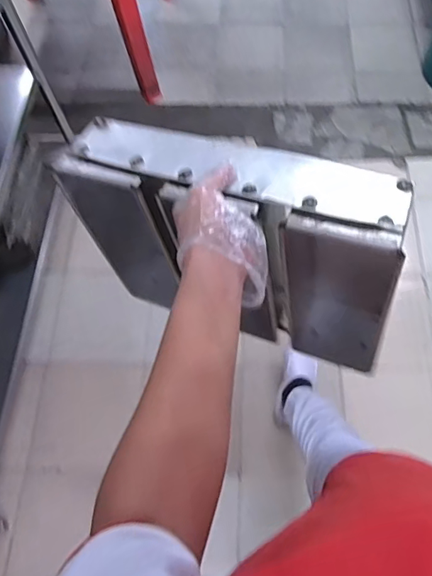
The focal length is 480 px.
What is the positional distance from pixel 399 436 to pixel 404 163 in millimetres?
938

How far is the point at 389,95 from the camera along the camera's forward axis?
188.9 cm

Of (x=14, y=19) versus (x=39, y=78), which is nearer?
(x=14, y=19)

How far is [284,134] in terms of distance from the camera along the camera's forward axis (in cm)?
180.5

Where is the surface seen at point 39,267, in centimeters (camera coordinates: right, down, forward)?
(-54.8, -7.3, 152.9)

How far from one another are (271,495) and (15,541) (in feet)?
2.272

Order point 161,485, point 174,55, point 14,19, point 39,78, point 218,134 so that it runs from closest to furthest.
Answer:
point 161,485 → point 14,19 → point 39,78 → point 218,134 → point 174,55

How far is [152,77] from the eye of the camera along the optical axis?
71.12 inches

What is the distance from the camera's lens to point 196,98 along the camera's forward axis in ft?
6.317

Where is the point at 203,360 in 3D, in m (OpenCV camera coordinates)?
(-0.010, 0.060, 0.420)

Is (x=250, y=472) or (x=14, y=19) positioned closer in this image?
(x=14, y=19)

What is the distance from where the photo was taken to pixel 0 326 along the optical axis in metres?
1.445

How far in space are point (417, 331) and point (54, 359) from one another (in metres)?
1.146

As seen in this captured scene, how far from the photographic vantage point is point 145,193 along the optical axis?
1.721ft

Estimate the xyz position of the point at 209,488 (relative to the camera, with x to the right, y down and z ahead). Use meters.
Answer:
(-0.004, 0.159, 0.409)

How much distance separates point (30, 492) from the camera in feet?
4.674

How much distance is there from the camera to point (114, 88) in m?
2.081

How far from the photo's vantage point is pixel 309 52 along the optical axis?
2.018m

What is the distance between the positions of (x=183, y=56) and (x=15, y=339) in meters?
1.361

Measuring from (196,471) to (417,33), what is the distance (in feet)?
7.596

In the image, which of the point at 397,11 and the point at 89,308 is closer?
the point at 89,308

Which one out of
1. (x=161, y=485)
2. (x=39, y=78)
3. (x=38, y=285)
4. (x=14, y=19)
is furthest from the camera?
(x=38, y=285)

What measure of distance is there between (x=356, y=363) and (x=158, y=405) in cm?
36.9
